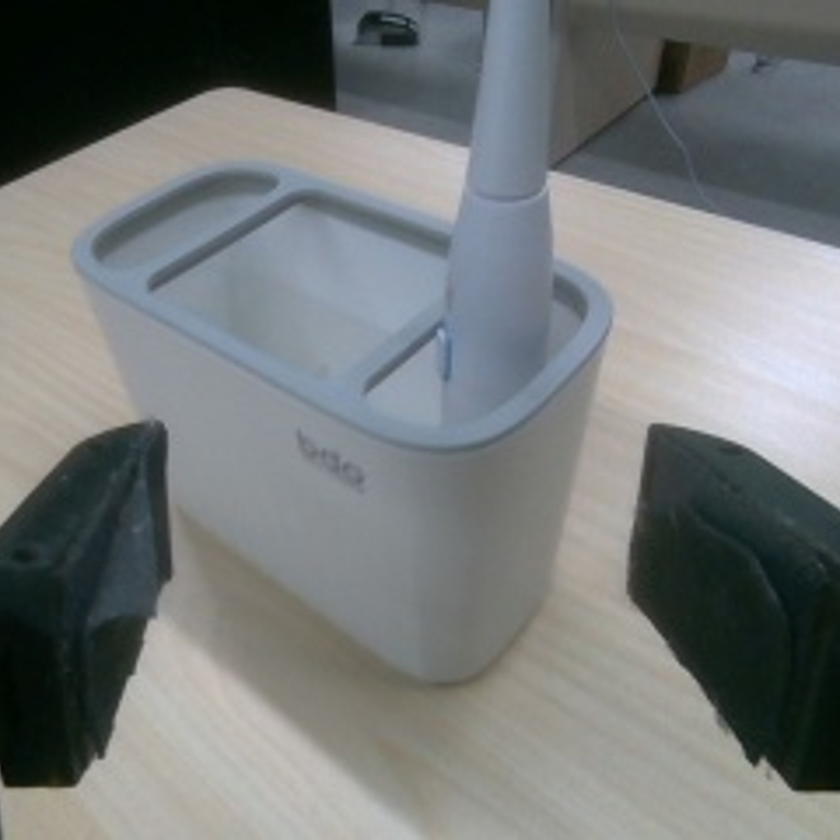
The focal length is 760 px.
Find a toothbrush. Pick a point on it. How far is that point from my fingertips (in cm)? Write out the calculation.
Where the fingertips would meet: at (391, 464), depth ~ 11.2 cm
Toothbrush: at (498, 271), depth ~ 15.4 cm
Forward = object depth - fingertip depth = 15.4 - 11.2 = 4.2 cm
Right of the fingertips ~ 2.5 cm
Down from the fingertips ~ -3.6 cm
Straight-line distance = sqrt(forward**2 + right**2 + down**2) = sqrt(4.2**2 + 2.5**2 + (-3.6)**2) = 6.1 cm
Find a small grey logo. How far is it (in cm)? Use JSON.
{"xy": [323, 456], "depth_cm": 17.6}
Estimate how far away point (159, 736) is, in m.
0.232
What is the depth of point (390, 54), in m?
2.064
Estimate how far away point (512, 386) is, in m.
0.173
